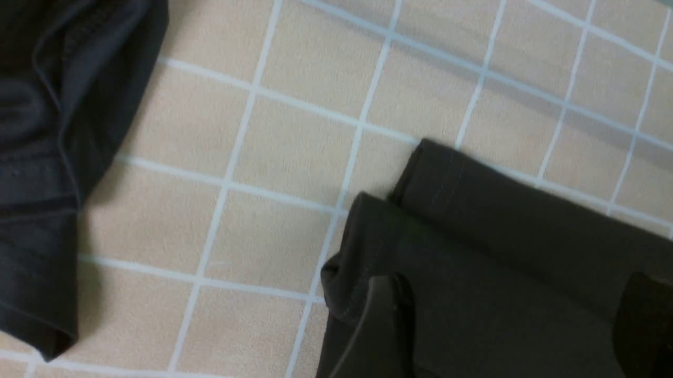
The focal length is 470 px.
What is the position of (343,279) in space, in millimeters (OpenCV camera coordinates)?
(2, 37, 207)

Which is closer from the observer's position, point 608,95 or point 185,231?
point 185,231

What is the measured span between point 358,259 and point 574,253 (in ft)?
0.40

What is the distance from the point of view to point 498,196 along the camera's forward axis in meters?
0.23

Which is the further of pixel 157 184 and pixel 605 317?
pixel 605 317

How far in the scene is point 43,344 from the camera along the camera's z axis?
167 millimetres

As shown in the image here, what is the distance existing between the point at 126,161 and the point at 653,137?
275 mm

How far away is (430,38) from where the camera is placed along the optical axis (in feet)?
0.71

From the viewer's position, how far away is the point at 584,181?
25.6 cm

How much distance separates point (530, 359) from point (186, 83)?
211 millimetres

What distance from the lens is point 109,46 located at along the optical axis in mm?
161

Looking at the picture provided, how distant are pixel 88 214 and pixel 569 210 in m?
0.22

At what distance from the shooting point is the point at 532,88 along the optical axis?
240 millimetres

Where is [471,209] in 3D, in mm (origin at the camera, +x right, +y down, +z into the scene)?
(65, 7, 231)

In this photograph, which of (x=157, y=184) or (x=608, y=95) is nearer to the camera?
(x=157, y=184)

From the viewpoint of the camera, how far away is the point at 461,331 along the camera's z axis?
23.2 centimetres

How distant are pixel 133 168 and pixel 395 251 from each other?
115 mm

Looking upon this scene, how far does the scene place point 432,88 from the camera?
0.717 feet

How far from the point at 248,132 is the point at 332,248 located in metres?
0.06

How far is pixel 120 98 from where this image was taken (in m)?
0.17

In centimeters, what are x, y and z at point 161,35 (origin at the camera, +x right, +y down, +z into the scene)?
(-6.4, -5.8, 17.3)
